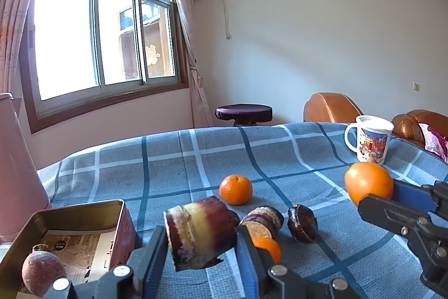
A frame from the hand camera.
Tapping the printed mug on its right edge sends it which way, toward the centre or away from the centre of the image? -> Toward the centre
To close the gap between the purple passion fruit at 43,273 and the mandarin at 236,189 by moving only the mandarin at 236,189, which way should the arm slide it in the image, left or right? -> Left
If the robot must leave behind whichever item appears nearer the bottom of the photo, which of the mandarin at 236,189 or the printed mug does it take? -> The printed mug
If this photo were printed on thin paper and held up to a light, would the printed mug look to the right or left of the dark fruit at 302,223 when seen from the front? -> Right
If the true camera distance of the printed mug were mistakenly recorded as the distance of the purple passion fruit at 43,273, would the recorded value for the purple passion fruit at 43,273 be too low or too high? -> Too high
Pushing a blind up over this picture from the bottom, which disappears first: the printed mug or the dark fruit at 302,223? -> The dark fruit
